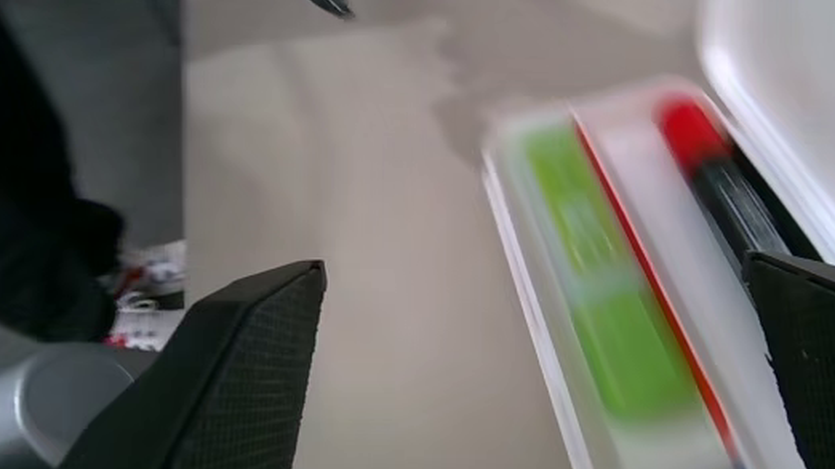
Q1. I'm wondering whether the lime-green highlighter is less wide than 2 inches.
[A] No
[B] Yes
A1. [B] Yes

